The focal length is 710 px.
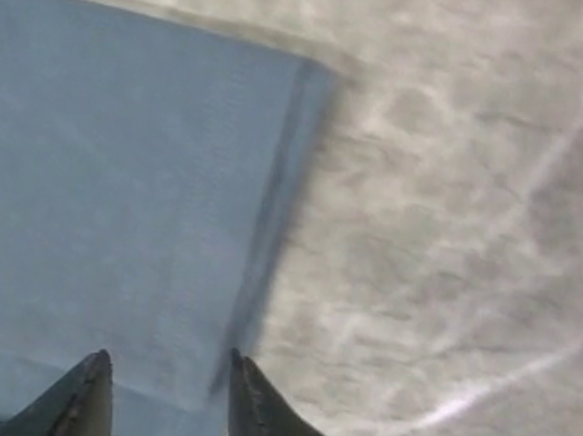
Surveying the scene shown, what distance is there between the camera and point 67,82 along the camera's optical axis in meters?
0.20

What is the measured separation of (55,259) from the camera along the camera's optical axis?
21.1 cm

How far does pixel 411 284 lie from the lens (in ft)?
0.72

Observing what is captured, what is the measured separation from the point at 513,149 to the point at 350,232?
0.164 ft

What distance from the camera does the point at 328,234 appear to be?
8.41 inches

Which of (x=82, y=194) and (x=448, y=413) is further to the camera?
(x=448, y=413)

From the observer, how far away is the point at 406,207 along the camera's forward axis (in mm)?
213

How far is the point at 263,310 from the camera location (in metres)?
0.22

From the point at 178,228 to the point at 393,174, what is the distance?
6.4cm

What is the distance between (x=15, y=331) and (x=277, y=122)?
0.346ft

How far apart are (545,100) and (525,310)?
2.41 inches

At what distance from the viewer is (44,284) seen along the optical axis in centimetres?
21.3

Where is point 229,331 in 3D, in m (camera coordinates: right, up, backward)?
(-0.020, -0.036, -0.220)

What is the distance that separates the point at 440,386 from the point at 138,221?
10.7cm

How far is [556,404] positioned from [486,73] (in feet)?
0.34

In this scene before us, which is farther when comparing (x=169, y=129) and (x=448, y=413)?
(x=448, y=413)

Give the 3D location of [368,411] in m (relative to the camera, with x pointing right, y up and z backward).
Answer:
(0.024, -0.062, -0.228)

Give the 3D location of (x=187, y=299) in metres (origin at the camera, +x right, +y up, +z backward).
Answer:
(-0.032, -0.025, -0.217)

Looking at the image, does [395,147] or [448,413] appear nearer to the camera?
[395,147]

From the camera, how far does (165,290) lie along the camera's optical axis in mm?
215

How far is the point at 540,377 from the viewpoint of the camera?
0.23 metres
